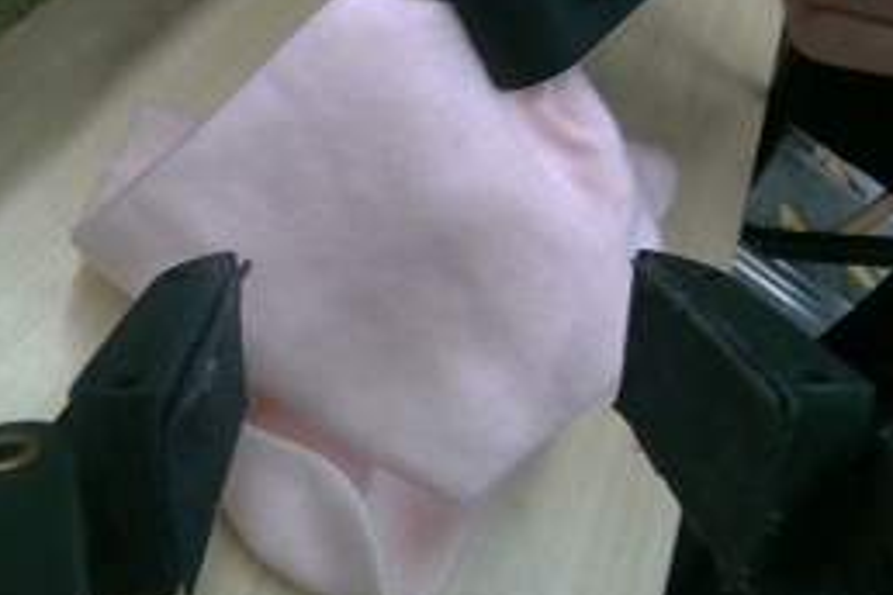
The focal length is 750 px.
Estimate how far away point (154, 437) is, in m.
0.065
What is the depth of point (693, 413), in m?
0.084
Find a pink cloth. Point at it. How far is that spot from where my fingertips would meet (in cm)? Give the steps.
Where the fingertips would meet: pixel (429, 309), depth ≈ 11.4 cm
Pink cloth: pixel (420, 198), depth ≈ 12.1 cm
Ahead = object depth − fingertip depth = 12.1 − 11.4 = 0.7 cm
Right of the fingertips ≈ -0.1 cm
Down from the fingertips ≈ -1.7 cm
Distance = √(ahead² + right² + down²) = √(0.7² + (-0.1)² + (-1.7)²) = 1.8 cm
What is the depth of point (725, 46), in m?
0.298
